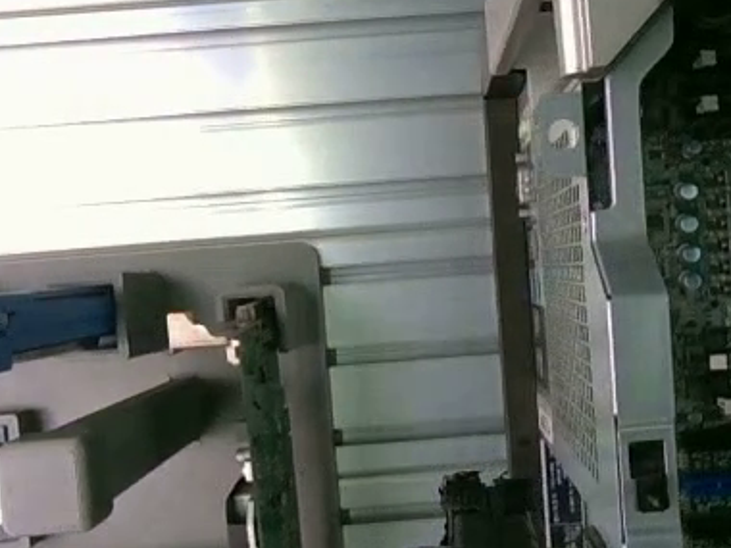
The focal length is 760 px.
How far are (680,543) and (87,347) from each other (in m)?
0.251

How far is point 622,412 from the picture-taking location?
19.8 cm

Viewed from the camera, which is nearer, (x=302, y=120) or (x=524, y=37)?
(x=524, y=37)

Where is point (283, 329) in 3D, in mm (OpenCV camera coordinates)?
(-34, 24, 332)

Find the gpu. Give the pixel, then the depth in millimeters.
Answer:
[268, 454], 309 millimeters

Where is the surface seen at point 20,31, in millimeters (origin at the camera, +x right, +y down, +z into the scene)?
(-167, -118, 387)

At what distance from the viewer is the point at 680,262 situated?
34.0 cm

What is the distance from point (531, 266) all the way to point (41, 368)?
24.0 centimetres

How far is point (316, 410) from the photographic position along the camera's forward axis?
37.2cm

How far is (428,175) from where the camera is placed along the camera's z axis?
36.7cm

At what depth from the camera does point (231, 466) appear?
0.375 m

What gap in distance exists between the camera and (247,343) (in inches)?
11.73

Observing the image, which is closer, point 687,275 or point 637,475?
point 637,475

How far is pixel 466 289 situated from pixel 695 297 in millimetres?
108

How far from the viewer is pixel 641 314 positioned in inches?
7.74

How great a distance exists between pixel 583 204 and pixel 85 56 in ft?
0.894

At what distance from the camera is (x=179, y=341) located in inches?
14.78

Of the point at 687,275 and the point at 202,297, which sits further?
the point at 202,297
